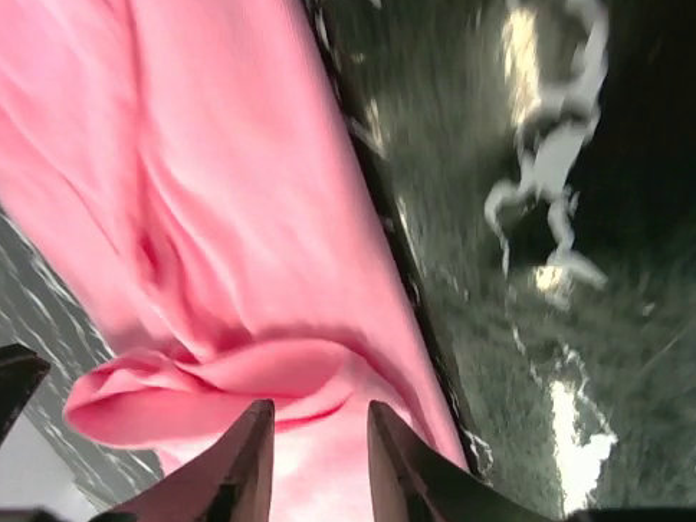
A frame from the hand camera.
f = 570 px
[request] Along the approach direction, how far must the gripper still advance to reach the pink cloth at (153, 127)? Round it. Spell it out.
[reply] Eight centimetres.
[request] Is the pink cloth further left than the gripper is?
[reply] Yes.
